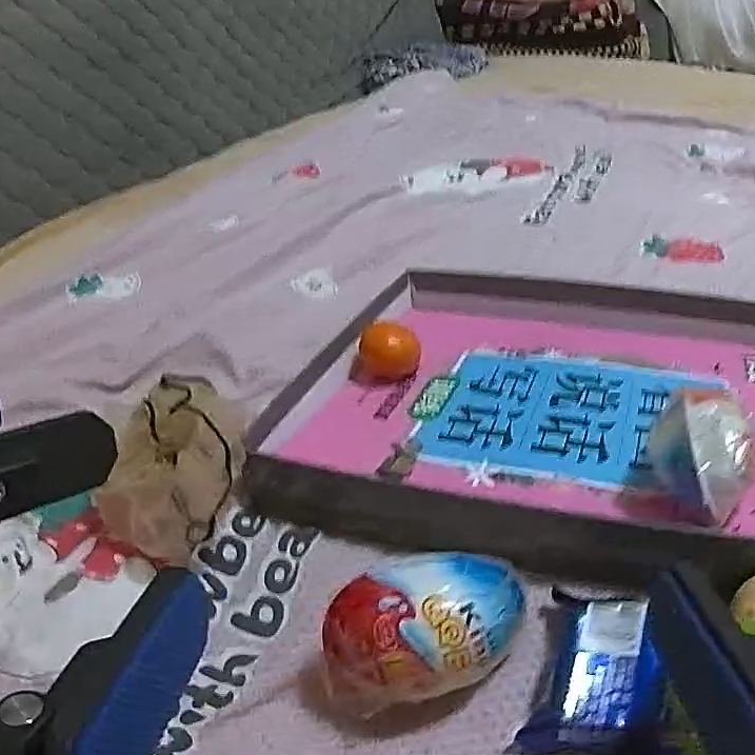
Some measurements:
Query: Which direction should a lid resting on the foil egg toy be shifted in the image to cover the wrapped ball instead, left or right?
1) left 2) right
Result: 2
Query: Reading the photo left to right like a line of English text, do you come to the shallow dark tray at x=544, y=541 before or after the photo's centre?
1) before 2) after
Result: 2
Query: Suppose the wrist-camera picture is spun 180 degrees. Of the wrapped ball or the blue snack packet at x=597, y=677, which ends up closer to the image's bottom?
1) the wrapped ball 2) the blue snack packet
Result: 1
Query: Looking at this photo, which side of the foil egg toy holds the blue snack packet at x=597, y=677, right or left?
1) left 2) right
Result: 2
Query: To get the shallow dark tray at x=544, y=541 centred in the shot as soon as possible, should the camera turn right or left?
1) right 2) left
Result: 1
